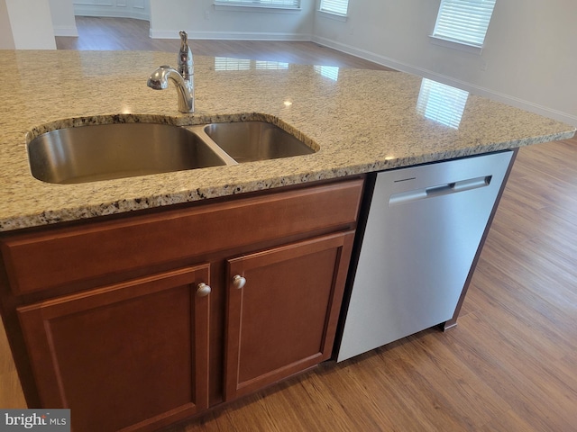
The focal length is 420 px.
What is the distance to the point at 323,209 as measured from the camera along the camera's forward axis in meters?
1.17

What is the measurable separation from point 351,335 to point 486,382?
0.64m

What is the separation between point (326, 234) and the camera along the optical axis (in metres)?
1.25

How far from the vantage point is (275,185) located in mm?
1014

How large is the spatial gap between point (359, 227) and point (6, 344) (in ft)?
4.84

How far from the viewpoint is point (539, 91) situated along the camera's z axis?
5.12 metres

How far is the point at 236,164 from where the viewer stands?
1067mm

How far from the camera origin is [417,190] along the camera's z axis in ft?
4.37

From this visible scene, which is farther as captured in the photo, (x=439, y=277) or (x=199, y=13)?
(x=199, y=13)

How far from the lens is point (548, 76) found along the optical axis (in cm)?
500

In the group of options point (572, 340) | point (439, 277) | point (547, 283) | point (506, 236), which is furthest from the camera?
point (506, 236)

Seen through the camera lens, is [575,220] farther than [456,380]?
Yes

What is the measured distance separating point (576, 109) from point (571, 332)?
3.83m

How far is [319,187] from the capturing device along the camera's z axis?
44.7 inches

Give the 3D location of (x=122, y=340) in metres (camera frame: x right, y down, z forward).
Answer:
(-0.42, 0.31, 1.06)

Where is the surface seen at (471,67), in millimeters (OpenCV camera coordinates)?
(2561, -2080, 5887)

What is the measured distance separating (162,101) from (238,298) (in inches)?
29.6

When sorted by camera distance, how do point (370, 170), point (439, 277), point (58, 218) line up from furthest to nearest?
point (439, 277) > point (370, 170) > point (58, 218)

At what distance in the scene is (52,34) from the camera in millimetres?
4422

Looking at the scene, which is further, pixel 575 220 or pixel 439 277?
pixel 575 220

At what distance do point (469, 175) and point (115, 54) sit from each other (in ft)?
5.57

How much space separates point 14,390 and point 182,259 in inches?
39.7

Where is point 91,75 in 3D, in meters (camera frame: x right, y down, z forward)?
(-0.78, -0.56, 1.67)
